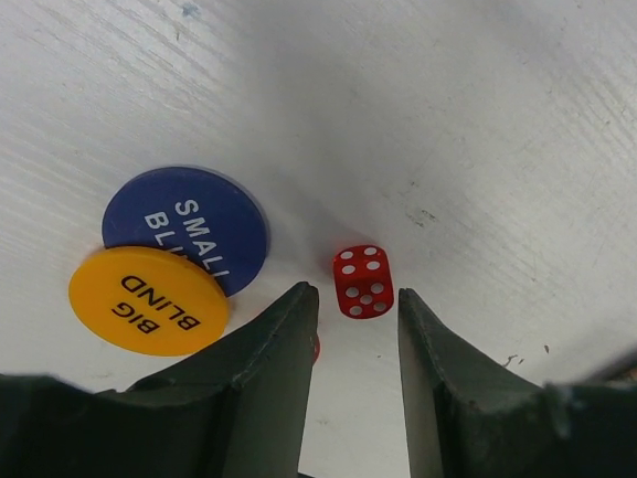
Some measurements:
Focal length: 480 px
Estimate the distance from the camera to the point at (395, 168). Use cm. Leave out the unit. 14.1
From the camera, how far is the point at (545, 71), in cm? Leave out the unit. 12.5
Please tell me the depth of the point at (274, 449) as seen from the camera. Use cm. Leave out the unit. 9.2
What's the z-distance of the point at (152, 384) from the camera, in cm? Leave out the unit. 7.6
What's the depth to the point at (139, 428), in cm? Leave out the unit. 4.7
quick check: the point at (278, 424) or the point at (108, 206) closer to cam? point at (278, 424)
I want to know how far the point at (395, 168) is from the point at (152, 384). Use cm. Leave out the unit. 9.2
